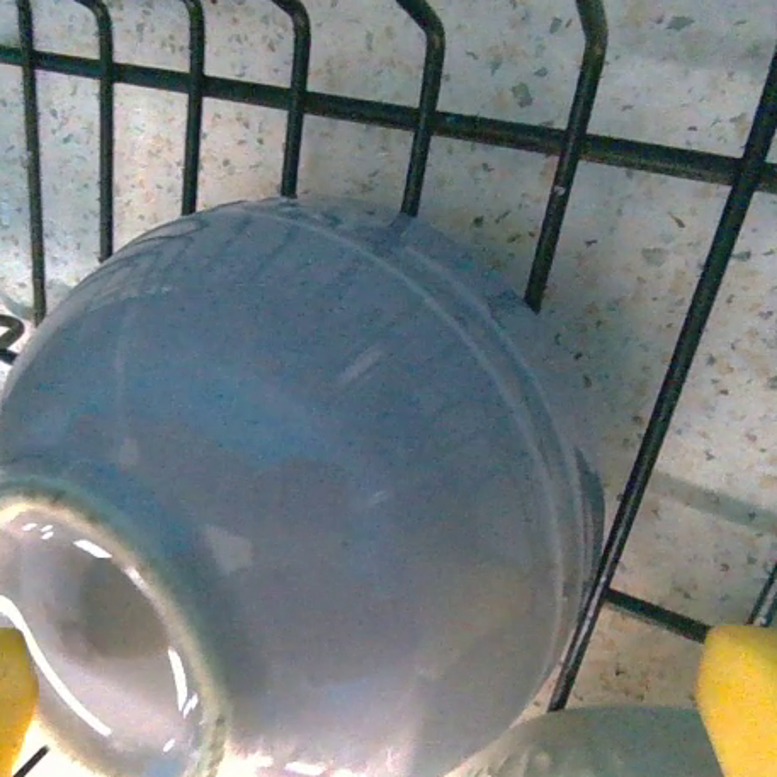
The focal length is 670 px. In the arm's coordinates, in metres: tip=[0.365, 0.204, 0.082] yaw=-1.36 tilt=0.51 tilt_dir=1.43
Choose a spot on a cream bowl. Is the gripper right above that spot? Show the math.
Cream bowl: pixel (607, 767)
Where the gripper would land: (364, 662)
Error right in the picture ≈ 0.031 m
Error up in the picture ≈ -0.031 m
Picture right, in the arm's axes = (cos(yaw), sin(yaw)) = (cos(-1.36), sin(-1.36)) = (0.209, -0.978)
Picture up, in the arm's axes = (-sin(yaw), cos(yaw)) = (0.978, 0.209)
Move = error right * picture right + error up * picture up = 0.031 * (0.209, -0.978) + (-0.031) * (0.978, 0.209) = (-0.024, -0.037) m
New position = tip + move = (0.365, 0.204) + (-0.024, -0.037) = (0.341, 0.167) m
Length of the move = sqrt((-0.024)^2 + (-0.037)^2) = 0.044 m
Lined up (within 0.02 m)? 0.044 >= 0.02, so no
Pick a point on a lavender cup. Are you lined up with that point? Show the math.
Lavender cup: pixel (303, 493)
Where the gripper would land: (364, 662)
Error right in the picture ≈ -0.005 m
Error up in the picture ≈ 0.027 m
Picture right, in the arm's axes = (cos(yaw), sin(yaw)) = (cos(-1.36), sin(-1.36)) = (0.209, -0.978)
Picture up, in the arm's axes = (-sin(yaw), cos(yaw)) = (0.978, 0.209)
Move = error right * picture right + error up * picture up = -0.005 * (0.209, -0.978) + 0.027 * (0.978, 0.209) = (0.025, 0.011) m
New position = tip + move = (0.365, 0.204) + (0.025, 0.011) = (0.390, 0.215) m
Length of the move = sqrt(0.025^2 + 0.011^2) = 0.027 m
Lined up (within 0.02 m)? 0.027 >= 0.02, so no
